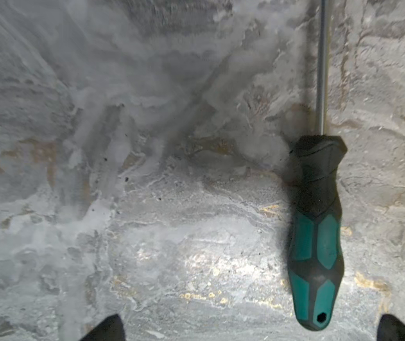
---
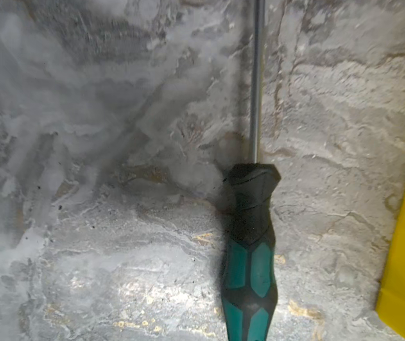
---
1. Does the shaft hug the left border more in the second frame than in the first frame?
yes
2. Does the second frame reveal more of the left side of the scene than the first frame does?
no
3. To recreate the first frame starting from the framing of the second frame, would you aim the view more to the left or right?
left
